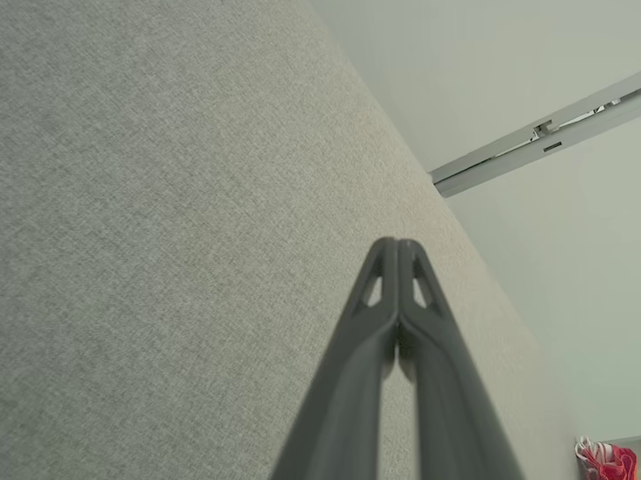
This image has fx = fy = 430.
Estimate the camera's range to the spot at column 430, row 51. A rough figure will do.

732 mm

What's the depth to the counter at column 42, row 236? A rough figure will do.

173 mm

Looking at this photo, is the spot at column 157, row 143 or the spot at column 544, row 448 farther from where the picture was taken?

the spot at column 544, row 448

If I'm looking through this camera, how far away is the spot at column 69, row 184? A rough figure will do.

185 mm

